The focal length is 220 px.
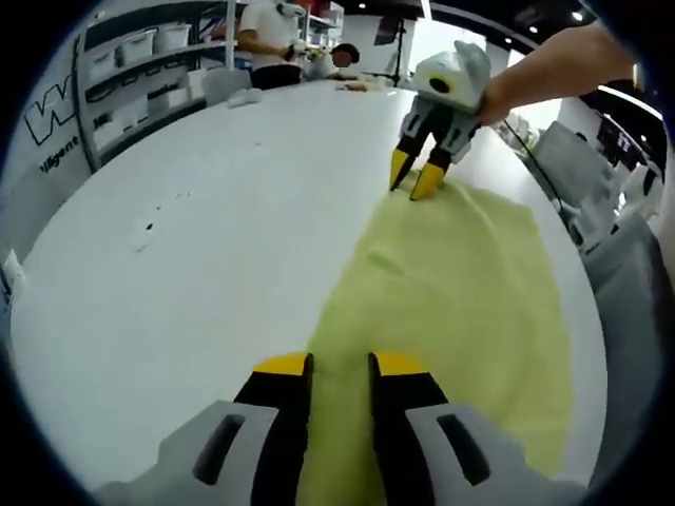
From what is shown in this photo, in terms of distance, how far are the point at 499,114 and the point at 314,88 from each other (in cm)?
104.7

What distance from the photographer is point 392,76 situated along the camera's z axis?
5.026 feet

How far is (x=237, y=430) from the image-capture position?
0.150 feet

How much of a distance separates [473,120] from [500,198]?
0.141m

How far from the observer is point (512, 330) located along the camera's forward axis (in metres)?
0.133

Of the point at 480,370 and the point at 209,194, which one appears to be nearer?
the point at 480,370

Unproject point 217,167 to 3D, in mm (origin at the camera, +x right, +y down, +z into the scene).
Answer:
(-177, -123, 268)

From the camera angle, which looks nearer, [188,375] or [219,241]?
[188,375]

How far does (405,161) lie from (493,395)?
244 millimetres

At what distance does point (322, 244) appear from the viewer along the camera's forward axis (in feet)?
0.592

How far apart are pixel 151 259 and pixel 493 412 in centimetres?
29.9

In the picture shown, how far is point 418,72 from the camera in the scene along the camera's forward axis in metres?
0.175

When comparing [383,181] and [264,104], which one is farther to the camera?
[264,104]

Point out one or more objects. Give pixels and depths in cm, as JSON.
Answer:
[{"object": "white bench", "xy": [211, 242], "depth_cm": 17.2}, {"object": "pale yellow garment", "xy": [464, 306], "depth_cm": 14.8}]

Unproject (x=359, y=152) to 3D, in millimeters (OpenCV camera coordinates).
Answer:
(27, -152, 315)

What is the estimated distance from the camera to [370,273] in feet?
0.532

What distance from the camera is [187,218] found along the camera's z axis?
0.192 metres

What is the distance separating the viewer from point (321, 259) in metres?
0.169
